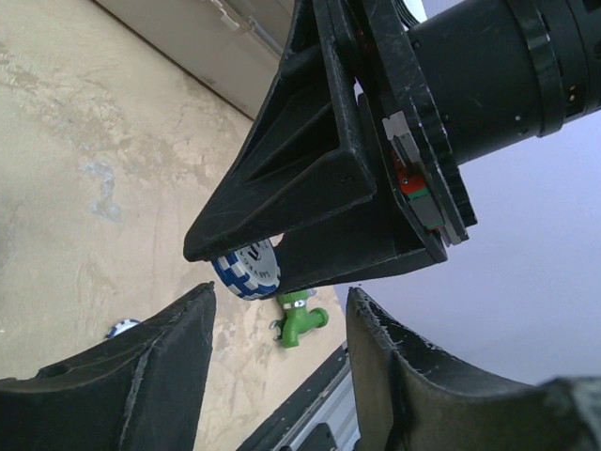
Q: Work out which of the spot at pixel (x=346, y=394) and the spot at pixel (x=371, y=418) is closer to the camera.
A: the spot at pixel (x=371, y=418)
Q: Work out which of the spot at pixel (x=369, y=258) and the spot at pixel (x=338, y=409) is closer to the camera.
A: the spot at pixel (x=369, y=258)
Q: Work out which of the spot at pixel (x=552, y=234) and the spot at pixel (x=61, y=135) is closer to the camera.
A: the spot at pixel (x=61, y=135)
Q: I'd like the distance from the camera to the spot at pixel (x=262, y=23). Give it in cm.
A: 46.5 centimetres
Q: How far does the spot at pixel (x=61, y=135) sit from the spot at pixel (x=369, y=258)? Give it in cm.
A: 29.9 centimetres
